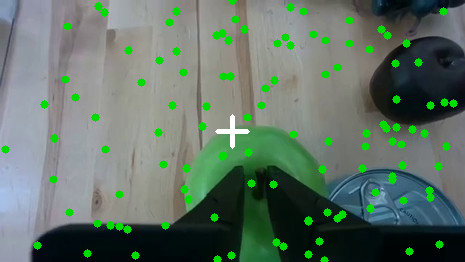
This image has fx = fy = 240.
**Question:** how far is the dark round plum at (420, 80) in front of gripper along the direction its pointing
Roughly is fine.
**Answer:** About 2 in.

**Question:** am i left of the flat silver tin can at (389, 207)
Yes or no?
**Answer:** yes

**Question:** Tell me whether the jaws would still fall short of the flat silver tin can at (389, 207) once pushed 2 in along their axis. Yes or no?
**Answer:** no

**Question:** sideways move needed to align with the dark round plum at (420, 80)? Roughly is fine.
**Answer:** I'd say 4 in right.

